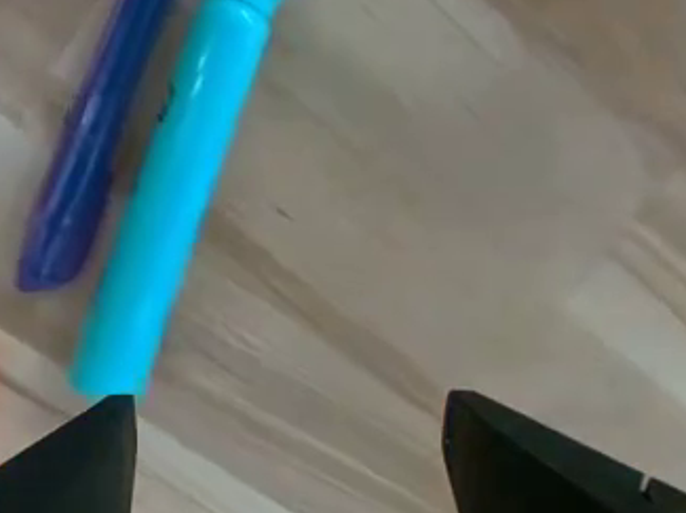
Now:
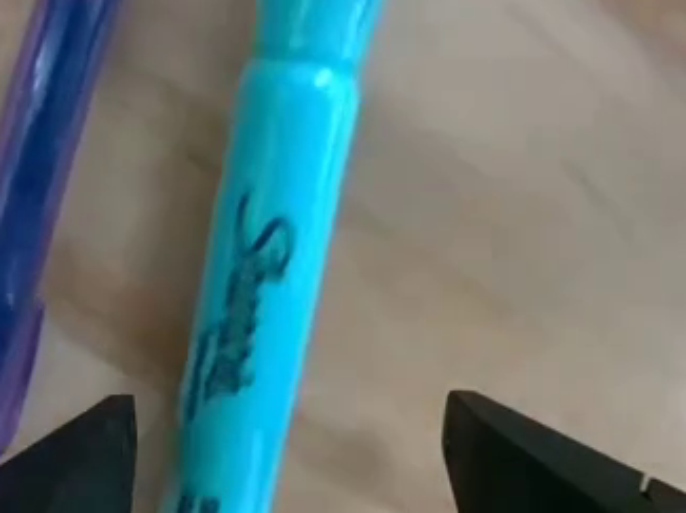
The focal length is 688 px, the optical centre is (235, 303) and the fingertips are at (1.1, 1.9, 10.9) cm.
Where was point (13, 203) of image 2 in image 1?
[102, 97]
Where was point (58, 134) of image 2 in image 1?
[135, 53]
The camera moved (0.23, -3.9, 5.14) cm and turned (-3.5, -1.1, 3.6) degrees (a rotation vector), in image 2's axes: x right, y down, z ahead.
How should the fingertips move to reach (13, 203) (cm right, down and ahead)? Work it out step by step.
Match in image 1: (102, 97)
Lens distortion: small
Corrected for the turn = (102, 97) rotated by (3.5, 1.1, -3.6) degrees = (99, 60)
Parallax in y = 60 - 203 = -143 px
Pixels from centre = 60 - 303 = -243 px
Depth = (focal length · move down - pixels from centre · move ahead) / parallax = (688 · (-3.9) - (-243) · 5.14) / (-143) = (-2683.2 - (-1249.02)) / (-143) = -1434.18 / (-143) = 10.0 cm
Right of the camera = (x - centre x) · depth / focal length = (13 - 235) · 10.0 / 688 = -3.2 cm
Down from the camera = (y - centre y) · depth / focal length = (203 - 303) · 10.0 / 688 = -1.5 cm
Offset = (right, down, depth) - fingertips = (-3.2, -1.5, 10.0) - (1.1, 1.9, 10.9) = (-4.3, -3.4, -0.9) cm
If I closed now, would that point be between the fingertips? no
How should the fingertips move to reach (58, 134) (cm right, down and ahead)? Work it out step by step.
Match in image 1: (135, 53)
Lens distortion: small
Corrected for the turn = (135, 53) rotated by (3.5, 1.1, -3.6) degrees = (129, 12)
Parallax in y = 12 - 134 = -122 px
Pixels from centre = 12 - 303 = -291 px
Depth = (focal length · move down - pixels from centre · move ahead) / parallax = (688 · (-3.9) - (-291) · 5.14) / (-122) = (-2683.2 - (-1495.74)) / (-122) = -1187.46 / (-122) = 9.7 cm
Right of the camera = (x - centre x) · depth / focal length = (58 - 235) · 9.7 / 688 = -2.5 cm
Down from the camera = (y - centre y) · depth / focal length = (134 - 303) · 9.7 / 688 = -2.4 cm
Offset = (right, down, depth) - fingertips = (-2.5, -2.4, 9.7) - (1.1, 1.9, 10.9) = (-3.6, -4.3, -1.2) cm
If I closed now, would that point be between the fingertips? no
